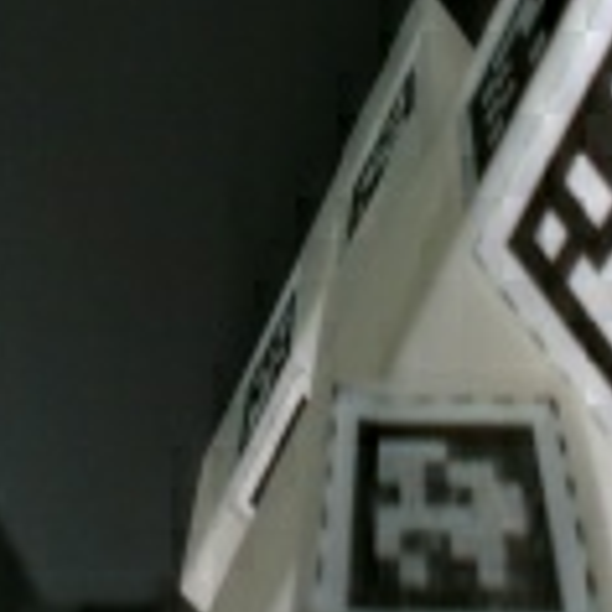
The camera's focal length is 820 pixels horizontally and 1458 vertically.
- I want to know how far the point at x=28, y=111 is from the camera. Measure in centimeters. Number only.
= 20.3
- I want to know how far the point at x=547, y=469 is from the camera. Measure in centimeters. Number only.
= 7.7
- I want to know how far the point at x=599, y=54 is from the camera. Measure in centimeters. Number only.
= 8.5
